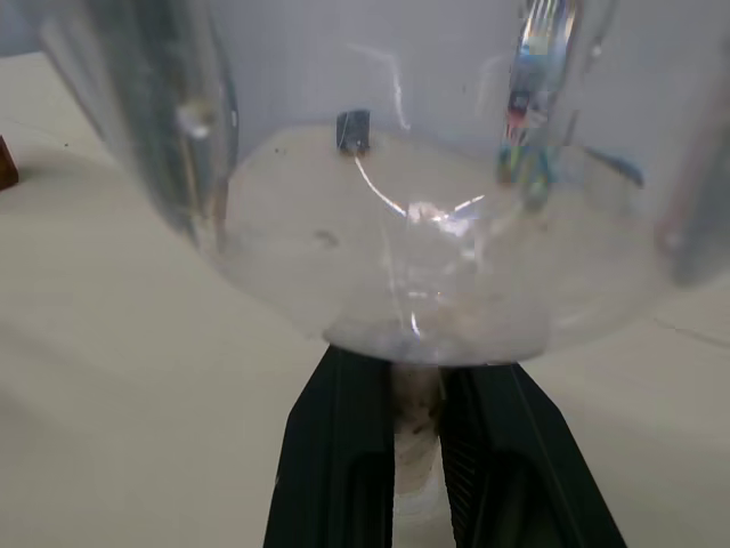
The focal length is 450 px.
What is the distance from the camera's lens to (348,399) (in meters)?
0.065

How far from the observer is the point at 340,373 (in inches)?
2.68

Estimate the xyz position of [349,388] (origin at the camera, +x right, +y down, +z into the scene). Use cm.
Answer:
(-0.1, 1.7, 6.6)

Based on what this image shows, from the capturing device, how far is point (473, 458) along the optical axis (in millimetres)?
64

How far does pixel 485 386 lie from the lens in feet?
0.220

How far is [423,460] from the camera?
0.082 metres

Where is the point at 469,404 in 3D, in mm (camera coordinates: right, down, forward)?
(16, 19, 65)

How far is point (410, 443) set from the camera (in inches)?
3.04

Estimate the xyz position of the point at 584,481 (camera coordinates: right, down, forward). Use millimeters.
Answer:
(29, 27, 58)

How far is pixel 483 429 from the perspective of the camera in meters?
0.062

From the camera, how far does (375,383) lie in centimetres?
6.7

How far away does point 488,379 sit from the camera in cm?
6.8
